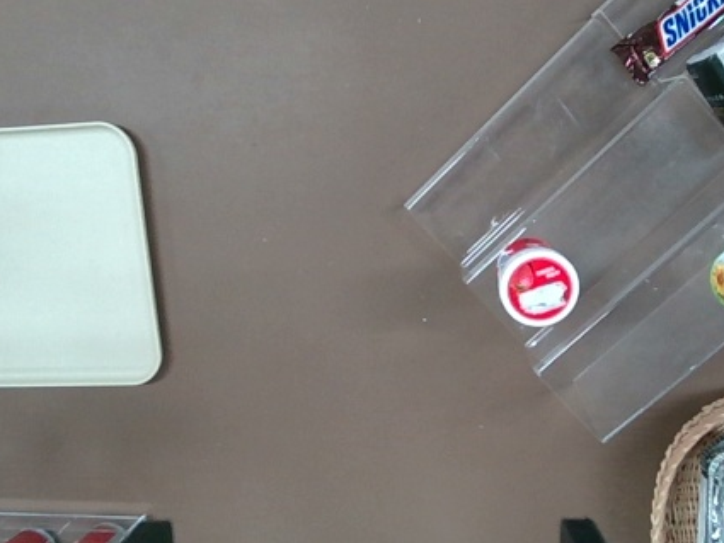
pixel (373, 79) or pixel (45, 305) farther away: pixel (45, 305)
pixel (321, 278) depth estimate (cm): 62
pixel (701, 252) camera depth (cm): 56
